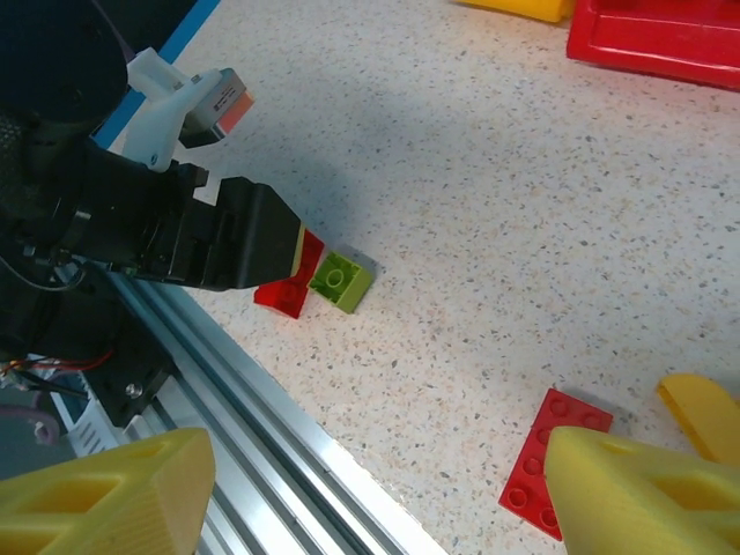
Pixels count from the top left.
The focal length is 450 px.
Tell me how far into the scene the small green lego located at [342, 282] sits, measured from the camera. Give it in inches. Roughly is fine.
12 inches

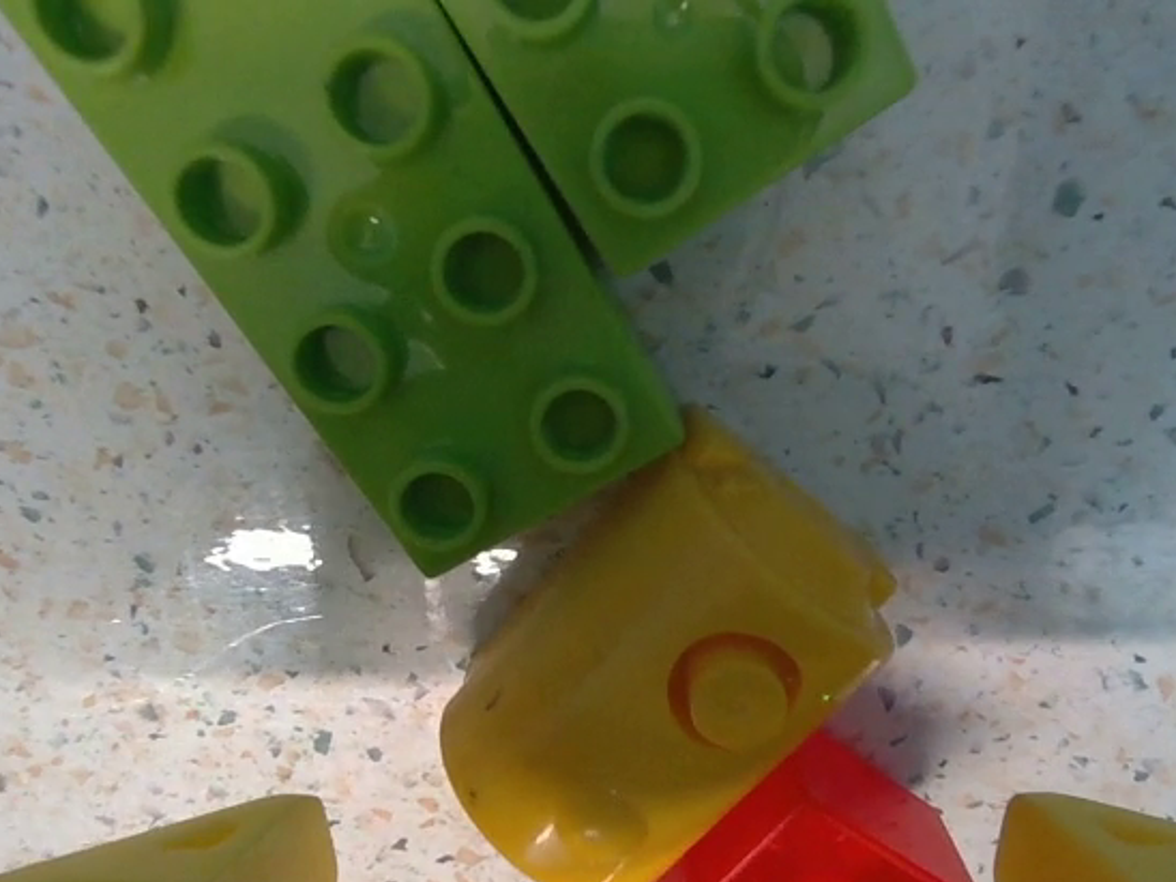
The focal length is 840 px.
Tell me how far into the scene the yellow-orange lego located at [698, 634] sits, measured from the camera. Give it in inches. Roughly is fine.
3 inches

